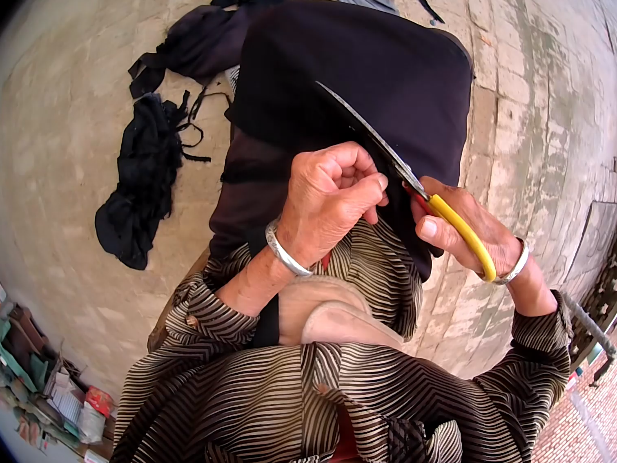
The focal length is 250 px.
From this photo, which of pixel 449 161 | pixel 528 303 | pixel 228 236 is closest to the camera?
pixel 528 303

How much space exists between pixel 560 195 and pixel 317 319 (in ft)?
4.498

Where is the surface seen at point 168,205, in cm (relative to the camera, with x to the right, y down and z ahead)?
(-44.8, -8.5, 70.8)

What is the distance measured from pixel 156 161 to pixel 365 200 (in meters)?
0.699

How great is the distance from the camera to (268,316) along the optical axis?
270 mm

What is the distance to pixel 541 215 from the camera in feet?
2.690

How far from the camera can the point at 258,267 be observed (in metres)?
0.210

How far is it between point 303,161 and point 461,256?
14.2 centimetres

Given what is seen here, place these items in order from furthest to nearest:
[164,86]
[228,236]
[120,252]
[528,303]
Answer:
[120,252]
[164,86]
[228,236]
[528,303]

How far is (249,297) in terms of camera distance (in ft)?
0.737

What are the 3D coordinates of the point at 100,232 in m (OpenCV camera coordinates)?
(-0.833, 0.000, 0.743)

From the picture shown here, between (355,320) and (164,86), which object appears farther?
(164,86)

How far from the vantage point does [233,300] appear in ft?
0.742

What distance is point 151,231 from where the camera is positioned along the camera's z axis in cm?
75.4

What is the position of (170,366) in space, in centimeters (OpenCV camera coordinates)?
(-15.1, 14.1, 21.0)

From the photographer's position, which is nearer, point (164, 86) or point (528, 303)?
point (528, 303)

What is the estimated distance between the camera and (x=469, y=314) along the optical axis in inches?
41.22

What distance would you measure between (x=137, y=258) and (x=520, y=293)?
1.029m

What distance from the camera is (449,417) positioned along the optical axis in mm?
151

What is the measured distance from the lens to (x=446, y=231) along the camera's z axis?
16.1 cm

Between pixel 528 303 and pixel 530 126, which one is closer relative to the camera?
pixel 528 303

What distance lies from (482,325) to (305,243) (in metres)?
1.446

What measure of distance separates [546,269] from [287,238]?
1.663 m
